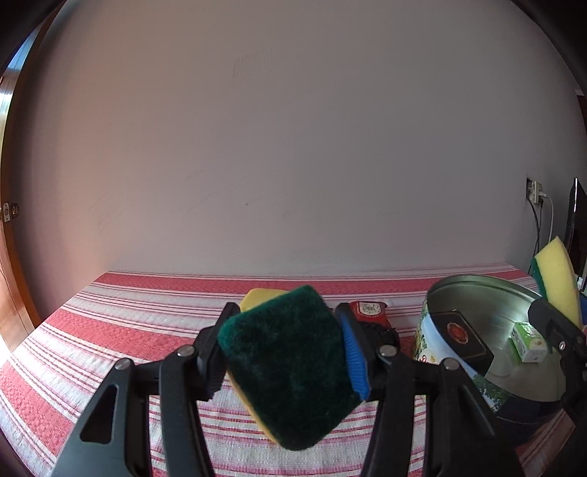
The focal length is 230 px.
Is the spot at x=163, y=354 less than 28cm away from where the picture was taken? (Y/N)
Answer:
Y
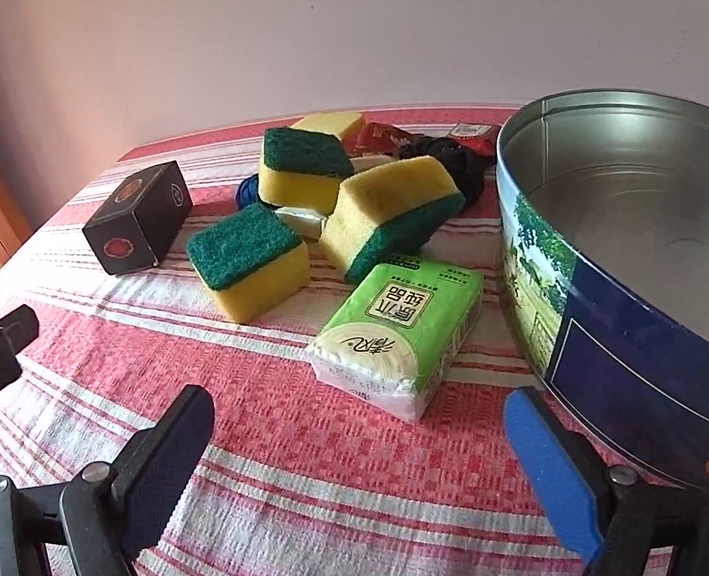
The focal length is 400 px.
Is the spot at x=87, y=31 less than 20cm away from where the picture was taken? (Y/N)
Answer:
N
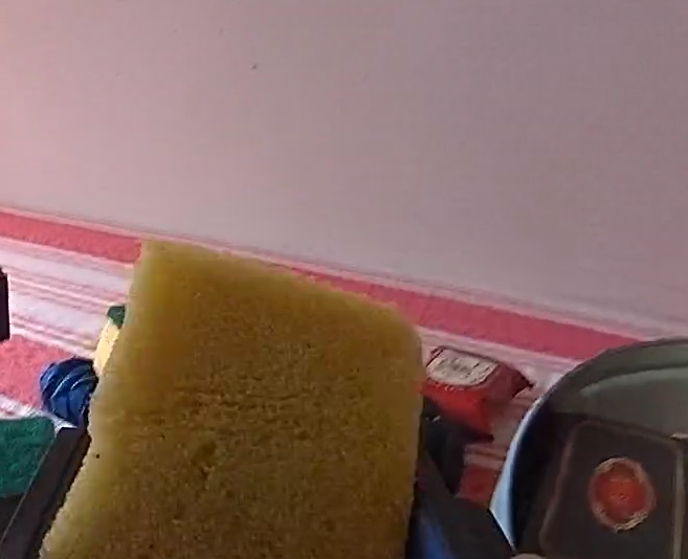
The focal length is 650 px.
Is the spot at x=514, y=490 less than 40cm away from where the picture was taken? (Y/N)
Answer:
Y
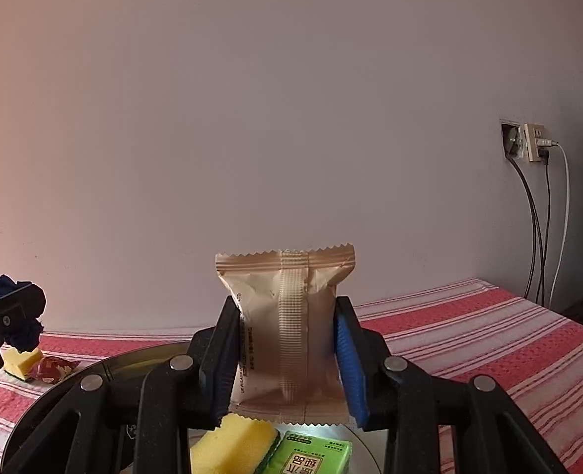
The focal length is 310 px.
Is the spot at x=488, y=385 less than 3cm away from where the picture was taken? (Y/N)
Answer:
N
